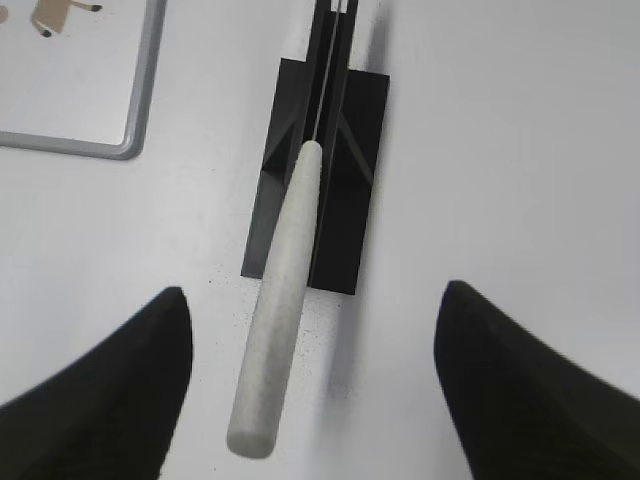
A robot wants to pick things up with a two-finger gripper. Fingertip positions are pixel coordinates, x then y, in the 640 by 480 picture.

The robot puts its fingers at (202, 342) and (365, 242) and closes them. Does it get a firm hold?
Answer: Yes

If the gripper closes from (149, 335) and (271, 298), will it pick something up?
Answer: No

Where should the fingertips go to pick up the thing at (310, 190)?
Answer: [[240, 282], [331, 301]]

